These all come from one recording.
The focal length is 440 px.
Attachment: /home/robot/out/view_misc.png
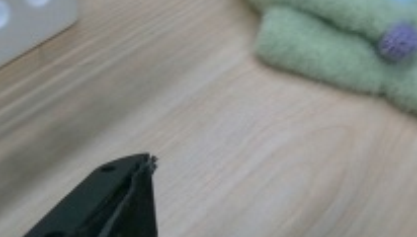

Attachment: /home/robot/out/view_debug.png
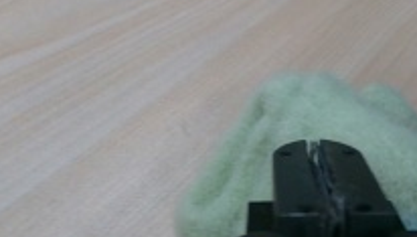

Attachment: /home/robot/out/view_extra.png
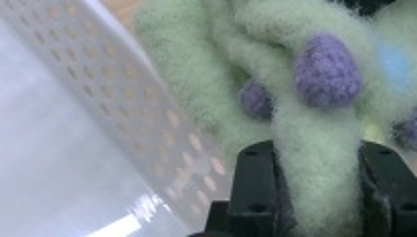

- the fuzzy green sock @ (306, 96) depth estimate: 0.087 m
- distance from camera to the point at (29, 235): 0.231 m
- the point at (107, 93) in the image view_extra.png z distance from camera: 0.242 m
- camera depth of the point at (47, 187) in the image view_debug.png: 0.158 m
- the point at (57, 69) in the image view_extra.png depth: 0.279 m
